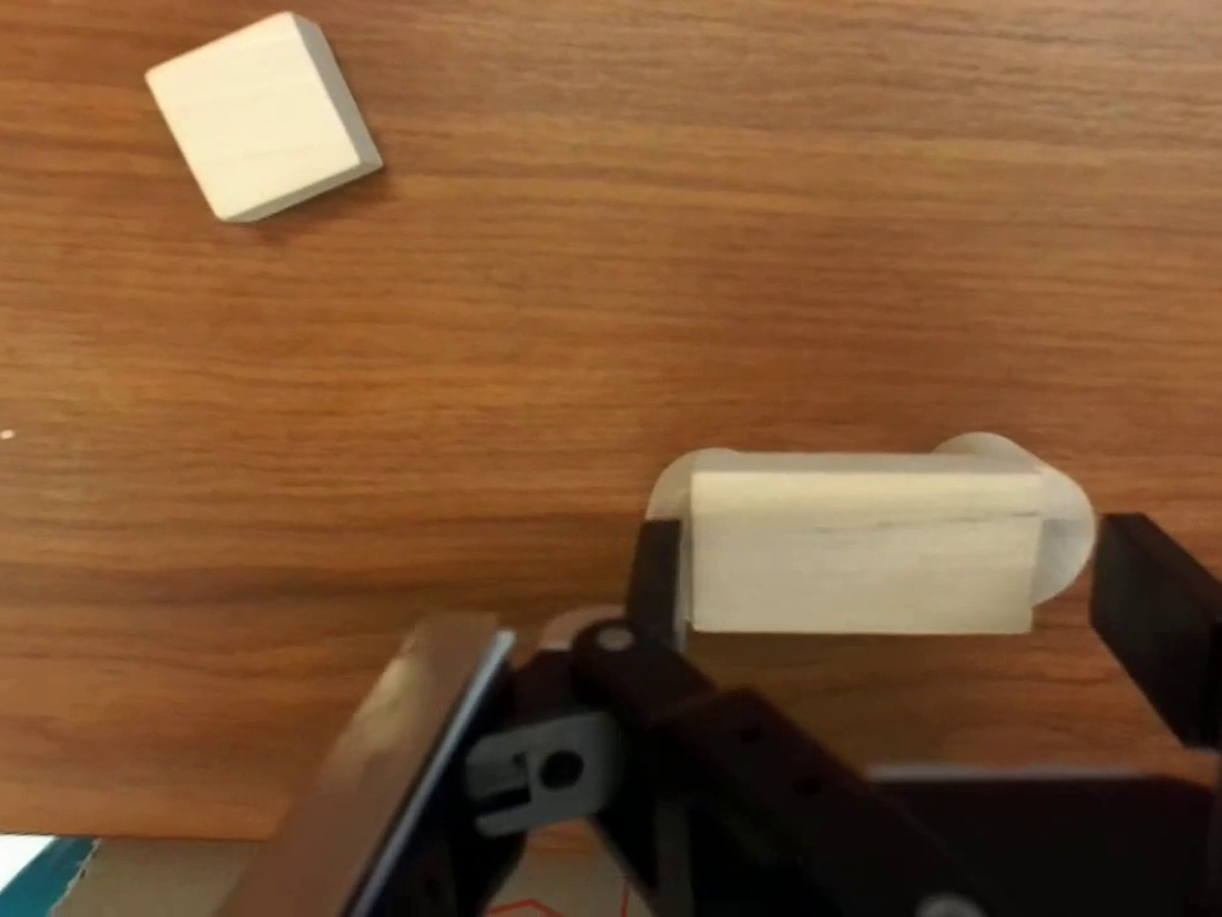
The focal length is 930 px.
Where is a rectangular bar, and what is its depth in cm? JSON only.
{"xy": [867, 554], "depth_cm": 15.2}
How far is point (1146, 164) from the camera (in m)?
0.189
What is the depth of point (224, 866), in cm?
22.5
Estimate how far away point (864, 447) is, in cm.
20.0
